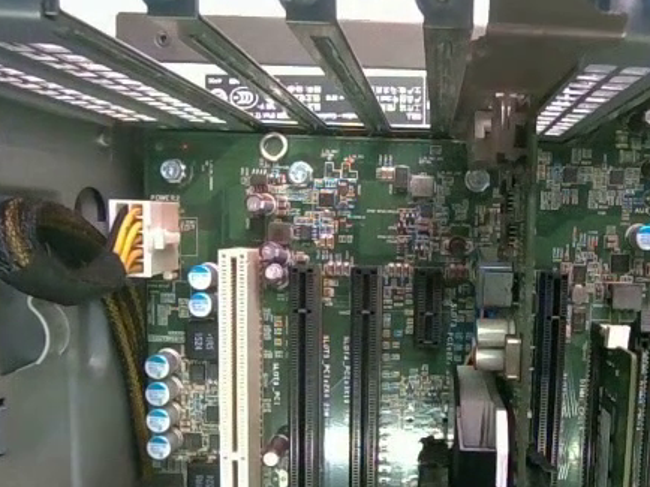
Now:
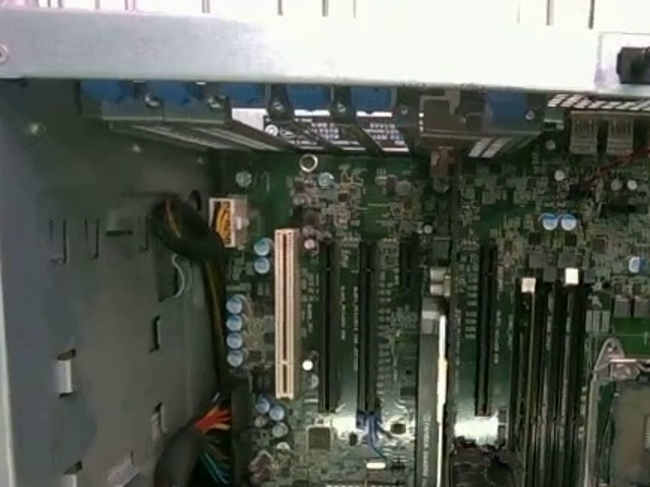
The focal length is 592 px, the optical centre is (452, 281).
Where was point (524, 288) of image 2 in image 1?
[613, 341]
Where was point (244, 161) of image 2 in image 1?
[175, 143]
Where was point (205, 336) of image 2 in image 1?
[116, 412]
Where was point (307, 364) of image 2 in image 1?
[271, 457]
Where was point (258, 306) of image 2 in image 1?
[197, 366]
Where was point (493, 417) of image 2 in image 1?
out of view
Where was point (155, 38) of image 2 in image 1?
out of view
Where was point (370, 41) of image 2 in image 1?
out of view
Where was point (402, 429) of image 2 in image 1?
out of view
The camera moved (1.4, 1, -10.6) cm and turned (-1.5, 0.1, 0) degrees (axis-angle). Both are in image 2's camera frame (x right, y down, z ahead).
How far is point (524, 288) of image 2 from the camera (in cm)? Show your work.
Same point in image 1: (613, 341)
Lens distortion: small
Without the rotation = (613, 341) rotated by (1.5, -0.1, 0) degrees = (612, 325)
Disparity in x = 612 - 524 = 88 px
Pixels from centre = 612 - 452 = 160 px
Depth = (focal length · move right - pixels from centre · move ahead) / disparity = (592 · 1.4 - 160 · (-10.6)) / 88 = (828.8 - (-1696)) / 88 = 2524.8 / 88 = 28.7 cm
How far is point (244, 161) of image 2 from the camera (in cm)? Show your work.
Same point in image 1: (175, 143)
Lens distortion: small
Without the rotation = (175, 143) rotated by (1.5, -0.1, 0) degrees = (172, 126)
Disparity in x = 172 - 244 = -72 px
Pixels from centre = 172 - 452 = -280 px
Depth = (focal length · move right - pixels from centre · move ahead) / disparity = (592 · 1.4 - (-280) · (-10.6)) / (-72) = (828.8 - 2968) / (-72) = -2139.2 / (-72) = 29.7 cm
